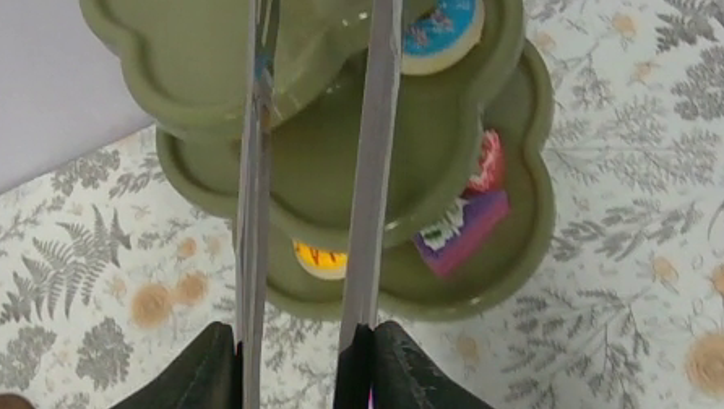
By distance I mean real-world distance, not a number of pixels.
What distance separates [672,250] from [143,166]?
0.45 meters

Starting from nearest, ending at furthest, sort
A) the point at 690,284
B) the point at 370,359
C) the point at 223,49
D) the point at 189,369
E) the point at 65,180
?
the point at 189,369 → the point at 370,359 → the point at 223,49 → the point at 690,284 → the point at 65,180

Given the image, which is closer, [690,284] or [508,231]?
[690,284]

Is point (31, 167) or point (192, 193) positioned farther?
point (31, 167)

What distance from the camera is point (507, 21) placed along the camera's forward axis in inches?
16.41

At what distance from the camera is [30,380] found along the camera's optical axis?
59.6 cm

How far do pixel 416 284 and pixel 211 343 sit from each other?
0.39 metres

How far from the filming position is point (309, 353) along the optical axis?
528 mm

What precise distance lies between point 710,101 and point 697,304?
0.15 meters

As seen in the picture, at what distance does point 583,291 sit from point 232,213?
243 mm

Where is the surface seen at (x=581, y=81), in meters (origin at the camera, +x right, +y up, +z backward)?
(0.163, 0.091, -0.545)

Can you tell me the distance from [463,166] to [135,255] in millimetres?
346

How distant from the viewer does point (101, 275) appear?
61.7 cm

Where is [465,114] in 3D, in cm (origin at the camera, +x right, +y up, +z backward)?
(5.7, 5.0, -40.4)

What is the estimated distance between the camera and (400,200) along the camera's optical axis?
393mm

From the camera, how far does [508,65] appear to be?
16.25 inches

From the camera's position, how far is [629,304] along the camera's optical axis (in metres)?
0.47

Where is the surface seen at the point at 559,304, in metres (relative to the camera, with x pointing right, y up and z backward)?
(0.134, -0.069, -0.487)

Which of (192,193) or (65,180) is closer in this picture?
(192,193)

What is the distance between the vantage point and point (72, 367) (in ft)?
1.93

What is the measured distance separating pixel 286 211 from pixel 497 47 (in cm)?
15.2

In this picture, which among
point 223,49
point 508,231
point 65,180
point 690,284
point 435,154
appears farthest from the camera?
point 65,180

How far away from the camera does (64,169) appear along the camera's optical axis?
68.0cm
